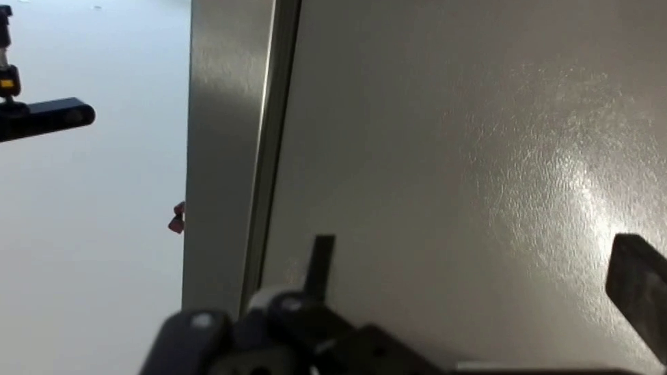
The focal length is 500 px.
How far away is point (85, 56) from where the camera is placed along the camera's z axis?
3.265 m

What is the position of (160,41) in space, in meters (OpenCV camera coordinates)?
(-1.171, -0.999, 3.572)

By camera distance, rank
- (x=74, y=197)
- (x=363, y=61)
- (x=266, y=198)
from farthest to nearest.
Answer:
(x=74, y=197)
(x=266, y=198)
(x=363, y=61)

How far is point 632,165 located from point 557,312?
165 mm

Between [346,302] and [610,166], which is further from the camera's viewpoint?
[346,302]

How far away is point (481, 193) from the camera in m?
0.441

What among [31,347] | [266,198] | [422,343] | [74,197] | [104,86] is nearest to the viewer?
[266,198]

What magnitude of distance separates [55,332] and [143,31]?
2.359m

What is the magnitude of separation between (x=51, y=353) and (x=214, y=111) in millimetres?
1804

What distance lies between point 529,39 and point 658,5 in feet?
0.297

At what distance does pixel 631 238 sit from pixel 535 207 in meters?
0.307

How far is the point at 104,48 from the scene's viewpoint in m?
3.370

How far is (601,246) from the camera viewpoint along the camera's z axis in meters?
0.445

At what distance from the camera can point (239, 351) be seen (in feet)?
0.364

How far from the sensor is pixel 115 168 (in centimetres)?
263.6

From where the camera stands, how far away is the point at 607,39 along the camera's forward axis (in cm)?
36.4

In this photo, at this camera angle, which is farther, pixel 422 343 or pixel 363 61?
pixel 422 343

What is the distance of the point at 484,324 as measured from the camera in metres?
0.504

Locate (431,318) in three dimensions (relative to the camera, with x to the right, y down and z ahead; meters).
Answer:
(0.103, 0.138, 0.516)

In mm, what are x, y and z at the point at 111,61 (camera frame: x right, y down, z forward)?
(-1375, -783, 3282)

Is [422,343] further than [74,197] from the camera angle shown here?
No

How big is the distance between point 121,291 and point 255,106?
1909mm

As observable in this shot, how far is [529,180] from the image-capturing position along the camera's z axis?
16.86 inches
